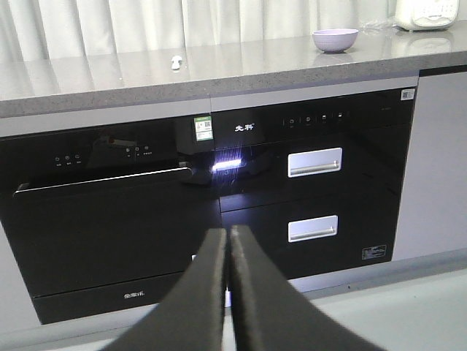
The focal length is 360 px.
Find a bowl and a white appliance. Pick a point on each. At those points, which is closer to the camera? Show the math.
Bowl: pixel (330, 40), depth: about 102.9 cm
White appliance: pixel (416, 14), depth: about 130.1 cm
Depths: 102.9 < 130.1
Closer to the camera: bowl
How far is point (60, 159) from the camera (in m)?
0.914
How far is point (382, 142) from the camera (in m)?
1.061
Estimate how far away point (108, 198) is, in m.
0.973
